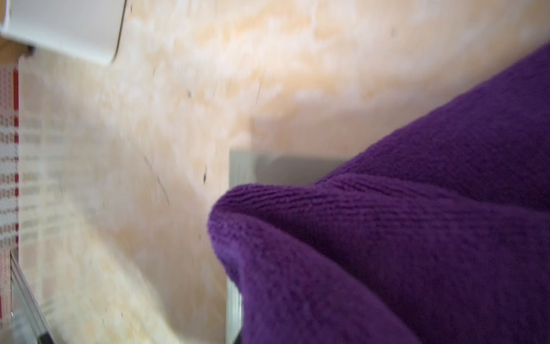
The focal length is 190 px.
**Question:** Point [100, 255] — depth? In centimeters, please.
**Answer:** 22.4cm

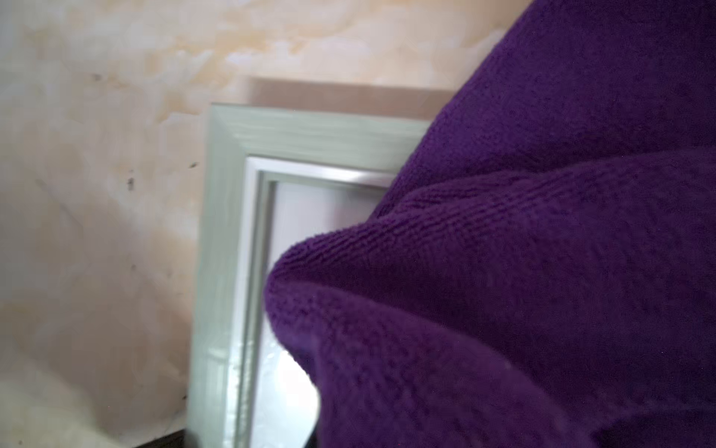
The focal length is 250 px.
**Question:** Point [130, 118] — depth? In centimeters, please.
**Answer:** 13.1cm

